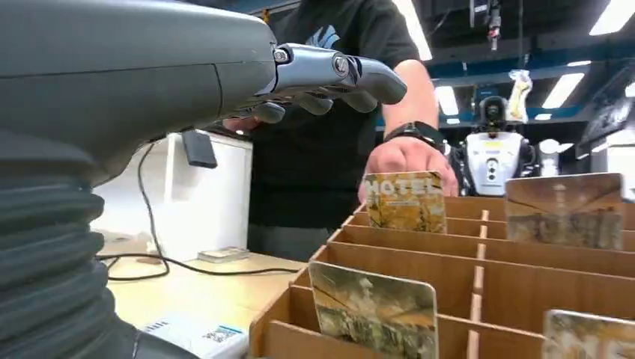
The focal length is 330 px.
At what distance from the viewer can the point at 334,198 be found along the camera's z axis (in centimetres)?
74.9

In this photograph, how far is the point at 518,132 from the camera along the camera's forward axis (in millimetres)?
1997

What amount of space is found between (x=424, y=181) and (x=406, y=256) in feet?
0.153

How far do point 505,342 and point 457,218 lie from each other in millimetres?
132

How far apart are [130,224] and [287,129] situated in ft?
1.211

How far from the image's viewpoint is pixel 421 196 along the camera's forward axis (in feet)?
0.657

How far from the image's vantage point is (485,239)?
185 millimetres

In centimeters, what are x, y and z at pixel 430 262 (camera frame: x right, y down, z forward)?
(6.3, 4.5, 17.9)

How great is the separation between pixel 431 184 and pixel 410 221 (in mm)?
29

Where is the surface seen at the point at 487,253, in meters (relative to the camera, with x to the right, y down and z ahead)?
(0.097, 0.041, 0.184)

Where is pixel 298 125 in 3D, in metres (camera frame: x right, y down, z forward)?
(-0.041, -0.125, 0.720)

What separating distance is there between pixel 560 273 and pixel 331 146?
0.595 meters

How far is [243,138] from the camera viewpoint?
733mm

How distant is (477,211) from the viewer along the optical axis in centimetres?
23.6

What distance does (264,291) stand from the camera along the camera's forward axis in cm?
45.9

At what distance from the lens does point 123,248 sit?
624 millimetres

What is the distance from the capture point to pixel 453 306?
0.566 ft
